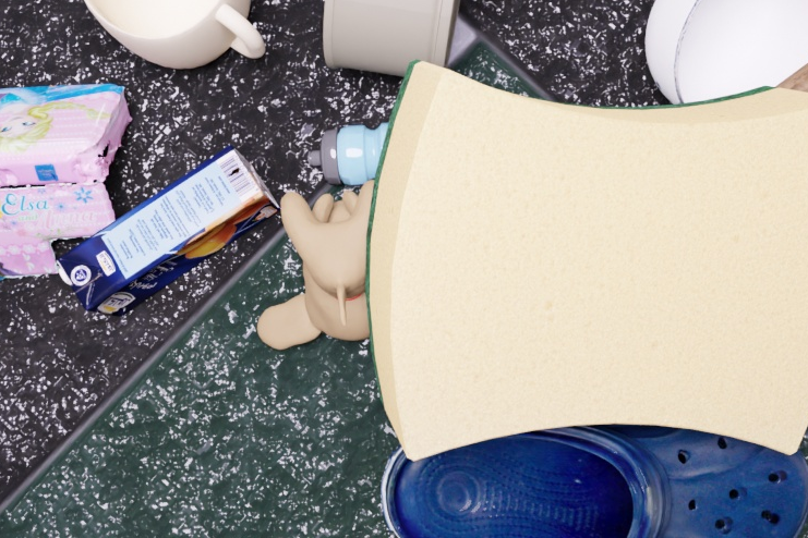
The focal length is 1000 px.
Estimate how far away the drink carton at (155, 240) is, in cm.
63.6
